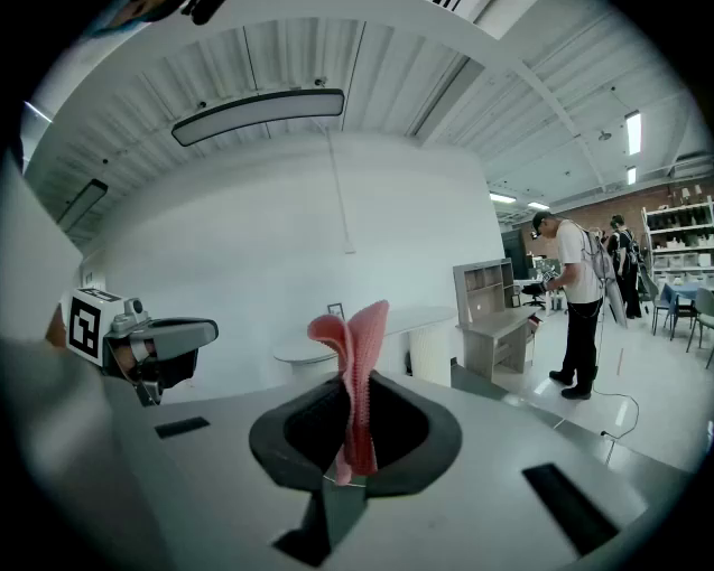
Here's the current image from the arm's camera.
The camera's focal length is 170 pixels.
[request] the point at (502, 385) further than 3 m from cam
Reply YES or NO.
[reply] NO.
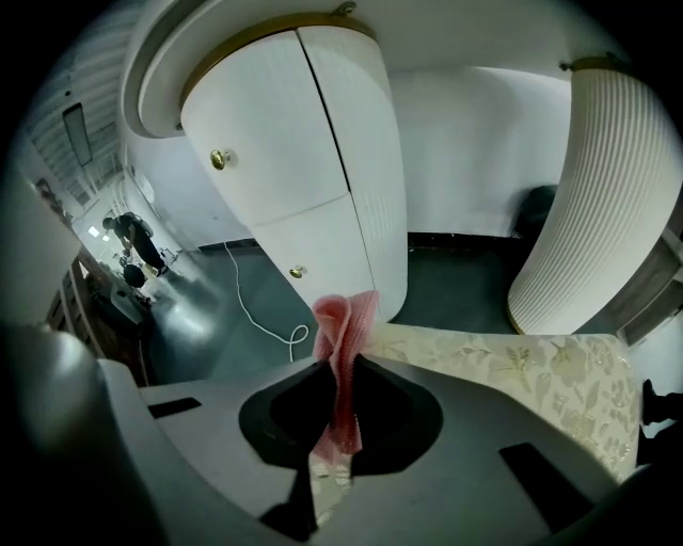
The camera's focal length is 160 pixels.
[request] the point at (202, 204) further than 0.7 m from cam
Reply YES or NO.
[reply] YES.
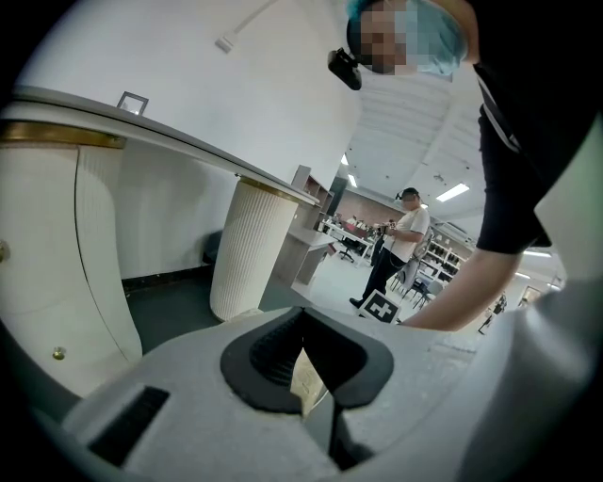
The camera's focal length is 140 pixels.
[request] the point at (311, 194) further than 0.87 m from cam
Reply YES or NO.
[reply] YES.
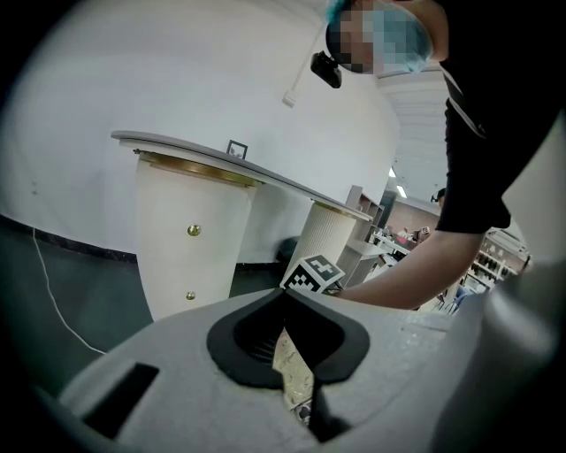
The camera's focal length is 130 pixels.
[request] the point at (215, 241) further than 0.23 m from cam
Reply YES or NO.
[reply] YES.
